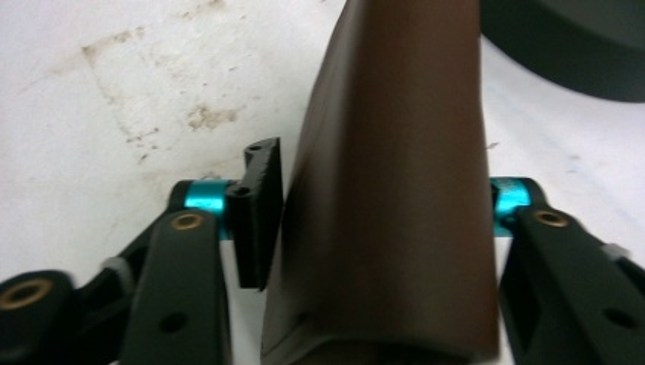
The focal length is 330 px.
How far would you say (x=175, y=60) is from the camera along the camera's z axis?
162 mm

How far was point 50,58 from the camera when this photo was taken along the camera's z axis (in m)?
0.160

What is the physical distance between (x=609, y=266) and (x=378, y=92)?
0.178 ft

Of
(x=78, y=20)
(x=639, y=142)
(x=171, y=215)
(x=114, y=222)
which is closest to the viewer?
(x=171, y=215)

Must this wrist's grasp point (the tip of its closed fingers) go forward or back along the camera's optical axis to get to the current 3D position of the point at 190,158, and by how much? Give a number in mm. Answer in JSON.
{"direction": "forward", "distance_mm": 26}

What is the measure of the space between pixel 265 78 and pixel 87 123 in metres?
0.081

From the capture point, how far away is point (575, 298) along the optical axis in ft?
0.180

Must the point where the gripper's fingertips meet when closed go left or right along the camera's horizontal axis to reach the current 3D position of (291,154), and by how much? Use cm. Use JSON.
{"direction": "left", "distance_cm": 2.2}

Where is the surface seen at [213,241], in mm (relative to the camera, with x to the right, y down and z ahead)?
(-22, 12, 68)

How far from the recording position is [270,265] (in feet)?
0.300

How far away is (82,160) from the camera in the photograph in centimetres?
13.6

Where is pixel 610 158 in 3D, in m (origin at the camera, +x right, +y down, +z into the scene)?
(0.128, -0.010, 0.146)

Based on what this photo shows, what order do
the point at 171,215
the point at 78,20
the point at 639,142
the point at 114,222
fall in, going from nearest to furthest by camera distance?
the point at 171,215 < the point at 114,222 < the point at 639,142 < the point at 78,20

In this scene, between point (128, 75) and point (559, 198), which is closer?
point (559, 198)

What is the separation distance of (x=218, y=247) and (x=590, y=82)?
183 mm

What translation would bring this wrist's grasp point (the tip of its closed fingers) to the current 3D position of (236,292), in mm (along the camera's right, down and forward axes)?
(-36, 29, -6)

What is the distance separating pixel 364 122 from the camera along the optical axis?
63 mm

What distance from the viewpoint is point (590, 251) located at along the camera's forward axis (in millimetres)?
65

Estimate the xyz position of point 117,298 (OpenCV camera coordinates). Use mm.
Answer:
(-43, 25, 69)

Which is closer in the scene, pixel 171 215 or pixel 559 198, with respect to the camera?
pixel 171 215

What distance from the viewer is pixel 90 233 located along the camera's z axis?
123mm

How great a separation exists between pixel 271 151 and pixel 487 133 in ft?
0.340

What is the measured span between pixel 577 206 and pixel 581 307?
10.4 centimetres

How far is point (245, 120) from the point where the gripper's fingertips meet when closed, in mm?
65

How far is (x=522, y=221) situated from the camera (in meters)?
0.075

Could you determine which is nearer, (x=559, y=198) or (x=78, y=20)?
(x=559, y=198)
